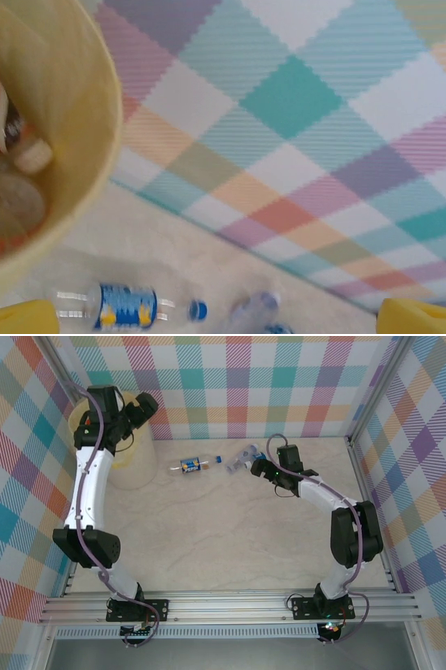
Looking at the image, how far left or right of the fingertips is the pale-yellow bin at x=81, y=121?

The TCP must translate sideways to align with the pale-yellow bin at x=81, y=121, by 10.1 centimeters left.

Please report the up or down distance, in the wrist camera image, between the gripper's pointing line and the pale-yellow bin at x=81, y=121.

In the tool frame, the up-or-down offset from the tool line to the pale-yellow bin at x=81, y=121 is 1.7 centimeters up.

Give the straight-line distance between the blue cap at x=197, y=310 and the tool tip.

Measured from the fingertips, the blue cap at x=197, y=310 is 41.3 centimeters away.

